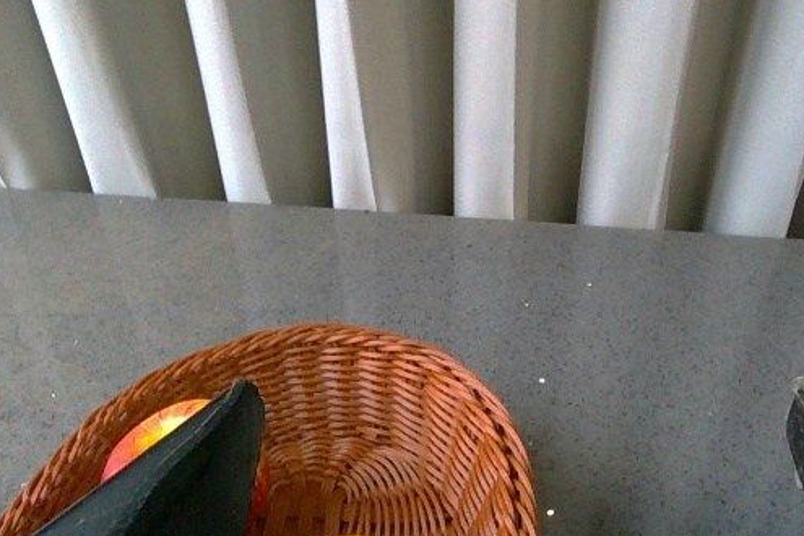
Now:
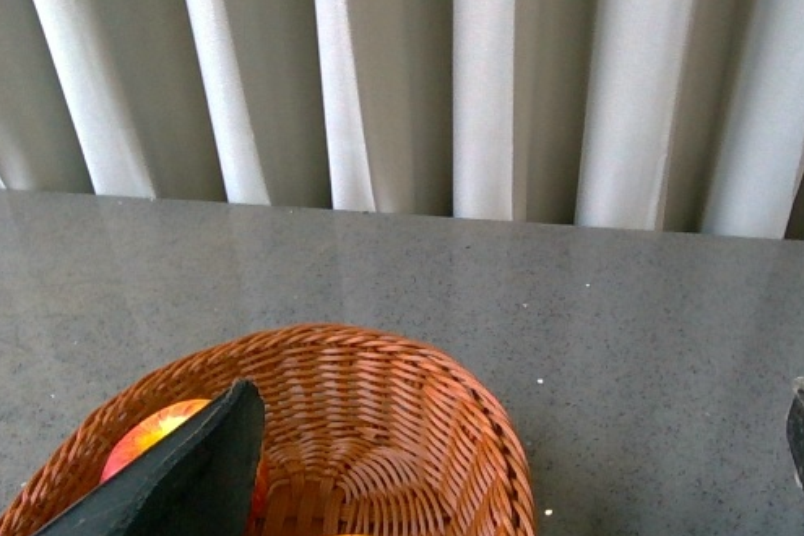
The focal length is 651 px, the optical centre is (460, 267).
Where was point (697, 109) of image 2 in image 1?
[699, 108]
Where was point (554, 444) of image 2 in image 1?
[556, 444]
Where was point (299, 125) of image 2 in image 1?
[300, 124]
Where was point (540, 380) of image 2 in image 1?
[541, 380]
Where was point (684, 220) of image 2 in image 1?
[686, 219]
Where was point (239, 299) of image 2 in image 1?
[240, 299]
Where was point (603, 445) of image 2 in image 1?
[605, 445]
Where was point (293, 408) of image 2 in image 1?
[294, 408]
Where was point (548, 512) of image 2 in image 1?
[550, 512]
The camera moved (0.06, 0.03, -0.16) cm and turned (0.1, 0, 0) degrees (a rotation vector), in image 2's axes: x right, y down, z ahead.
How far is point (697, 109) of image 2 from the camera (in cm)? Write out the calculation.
Match in image 1: (699, 108)
Lens distortion: small
Without the rotation = (699, 108) rotated by (-0.1, 0, 0) degrees = (699, 109)
Shift in x = 699 − 697 = 2 px, too small to triangulate
Estimated depth ≈ 61.1 cm
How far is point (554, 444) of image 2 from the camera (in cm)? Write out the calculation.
Match in image 1: (556, 444)
Lens distortion: small
Without the rotation = (556, 444) rotated by (-0.1, 0, 0) degrees = (556, 445)
Shift in x = 556 − 554 = 2 px, too small to triangulate
Estimated depth ≈ 41.8 cm
